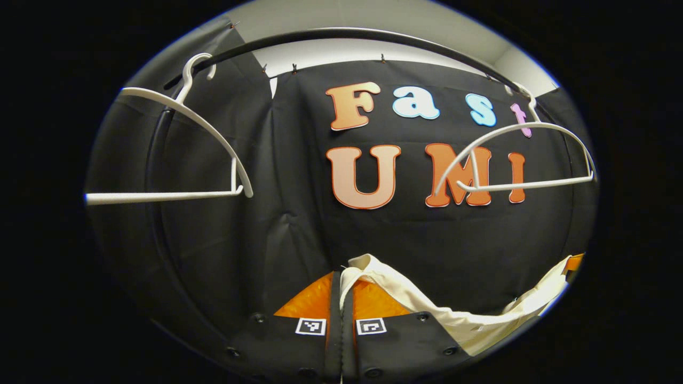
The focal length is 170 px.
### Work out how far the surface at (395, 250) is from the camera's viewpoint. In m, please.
0.739

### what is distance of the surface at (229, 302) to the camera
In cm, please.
36.9

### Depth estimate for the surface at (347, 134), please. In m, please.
0.775

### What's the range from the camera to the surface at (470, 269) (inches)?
25.7

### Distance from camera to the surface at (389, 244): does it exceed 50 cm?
Yes.

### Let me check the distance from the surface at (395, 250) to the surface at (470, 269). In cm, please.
50.0

